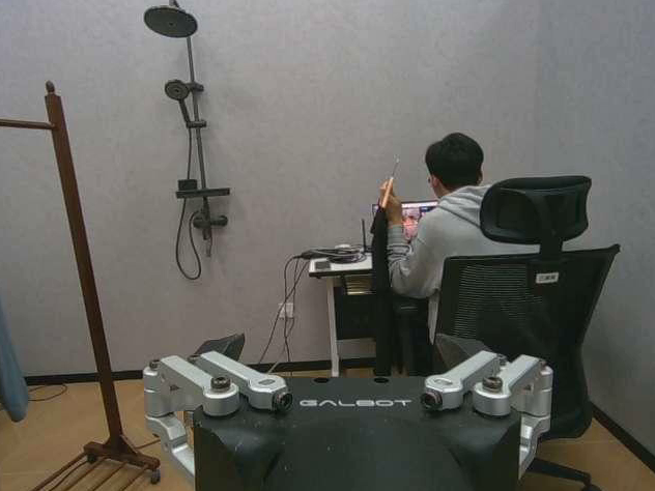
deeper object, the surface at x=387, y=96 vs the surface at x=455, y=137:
the surface at x=387, y=96
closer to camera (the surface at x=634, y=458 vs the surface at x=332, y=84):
the surface at x=634, y=458
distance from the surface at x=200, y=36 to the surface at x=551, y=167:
1.93 m
